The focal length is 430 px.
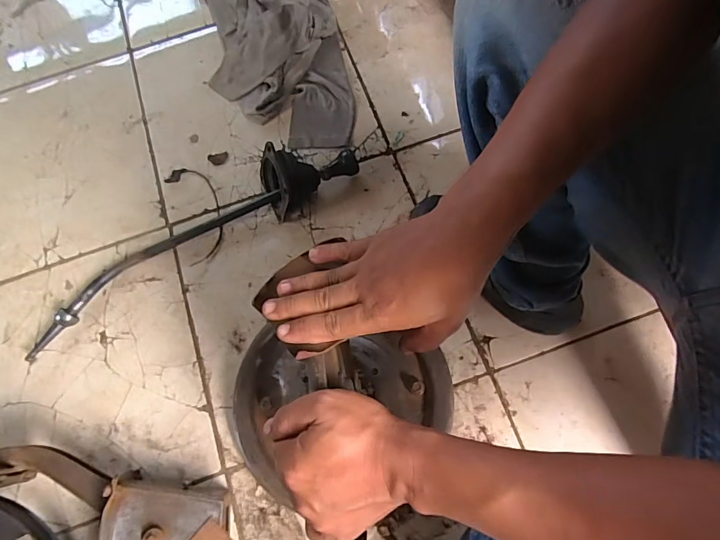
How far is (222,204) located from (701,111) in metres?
0.634

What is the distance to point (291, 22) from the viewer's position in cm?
76.2

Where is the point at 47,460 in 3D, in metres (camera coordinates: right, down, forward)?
(-0.392, 0.239, 0.539)

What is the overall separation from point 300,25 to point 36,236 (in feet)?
1.887

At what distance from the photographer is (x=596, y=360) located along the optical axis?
610 mm

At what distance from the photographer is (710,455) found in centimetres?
27.1

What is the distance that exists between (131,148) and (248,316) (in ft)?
1.248

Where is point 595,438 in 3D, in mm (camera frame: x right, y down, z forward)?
(317, 227, 573)

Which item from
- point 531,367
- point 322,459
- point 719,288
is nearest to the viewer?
point 322,459

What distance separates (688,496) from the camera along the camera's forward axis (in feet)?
0.691

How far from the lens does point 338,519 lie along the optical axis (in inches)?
11.10

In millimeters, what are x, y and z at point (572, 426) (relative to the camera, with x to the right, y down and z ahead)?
(291, 214, 584)

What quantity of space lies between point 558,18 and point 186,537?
2.144 ft

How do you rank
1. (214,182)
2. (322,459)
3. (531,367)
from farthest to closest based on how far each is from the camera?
(214,182) > (531,367) > (322,459)

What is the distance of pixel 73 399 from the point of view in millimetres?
634

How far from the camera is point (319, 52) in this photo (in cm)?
78.9

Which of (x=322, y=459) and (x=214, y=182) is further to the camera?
(x=214, y=182)

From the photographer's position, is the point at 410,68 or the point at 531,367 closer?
the point at 531,367

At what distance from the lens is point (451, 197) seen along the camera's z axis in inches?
11.34

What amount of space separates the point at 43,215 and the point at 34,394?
29.1 centimetres

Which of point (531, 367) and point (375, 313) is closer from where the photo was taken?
point (375, 313)

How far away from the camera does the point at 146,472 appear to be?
1.968ft

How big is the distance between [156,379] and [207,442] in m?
0.122
